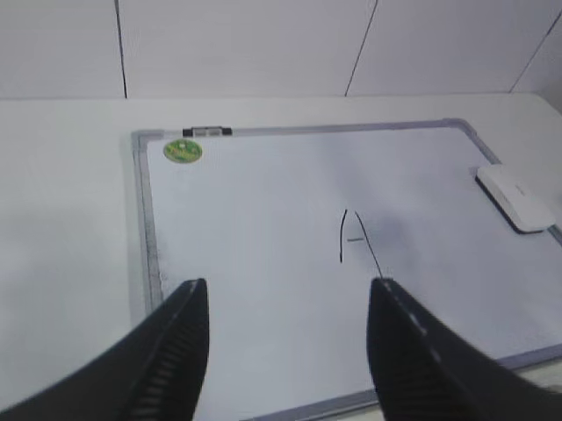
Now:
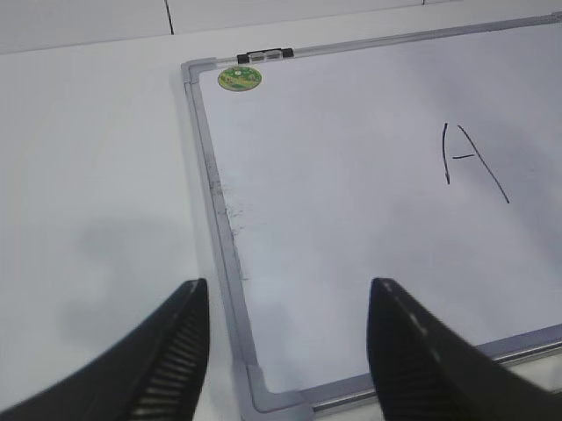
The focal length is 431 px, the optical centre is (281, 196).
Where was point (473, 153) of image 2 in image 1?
[363, 238]
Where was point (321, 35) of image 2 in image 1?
[258, 116]
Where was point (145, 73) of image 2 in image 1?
[98, 135]
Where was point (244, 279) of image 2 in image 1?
hidden
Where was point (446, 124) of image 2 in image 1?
[346, 210]
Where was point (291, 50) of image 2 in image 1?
[230, 129]
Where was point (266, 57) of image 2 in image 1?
[208, 133]
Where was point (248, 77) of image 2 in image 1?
[190, 150]
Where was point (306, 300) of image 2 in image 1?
[217, 357]
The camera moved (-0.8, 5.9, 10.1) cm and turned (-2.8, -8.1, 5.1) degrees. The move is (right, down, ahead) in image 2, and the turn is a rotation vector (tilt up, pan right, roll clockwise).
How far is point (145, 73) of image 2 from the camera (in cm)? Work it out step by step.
In image 1: (98, 135)
Lens distortion: small
Corrected for the turn = (98, 135) rotated by (2.8, 8.1, -5.1) degrees = (160, 130)
Disparity in y = 130 - 73 = 57 px
Pixels from centre = 130 - 196 = -66 px
Depth = (focal length * move down - pixels from centre * move ahead) / disparity = (431 * 5.9 - (-66) * 10.1) / 57 = (2542.9 - (-666.6)) / 57 = 3209.5 / 57 = 56.3 cm
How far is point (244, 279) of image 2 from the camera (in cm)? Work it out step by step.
In image 1: hidden, so can't triangulate
Depth ≈ 35.5 cm
